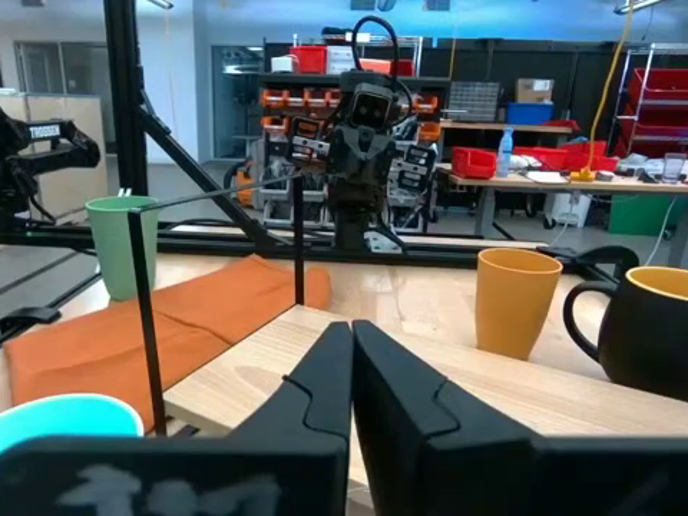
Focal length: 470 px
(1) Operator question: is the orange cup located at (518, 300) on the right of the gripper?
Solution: Yes
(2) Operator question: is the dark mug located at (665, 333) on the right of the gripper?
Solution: Yes
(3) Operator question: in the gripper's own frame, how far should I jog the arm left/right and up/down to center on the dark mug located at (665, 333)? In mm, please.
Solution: Right 283 mm, then down 129 mm
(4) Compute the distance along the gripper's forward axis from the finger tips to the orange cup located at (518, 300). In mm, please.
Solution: ~306 mm
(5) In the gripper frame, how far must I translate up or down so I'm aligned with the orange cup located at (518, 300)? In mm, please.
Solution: Down 135 mm
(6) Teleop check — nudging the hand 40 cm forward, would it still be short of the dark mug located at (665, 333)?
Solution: No
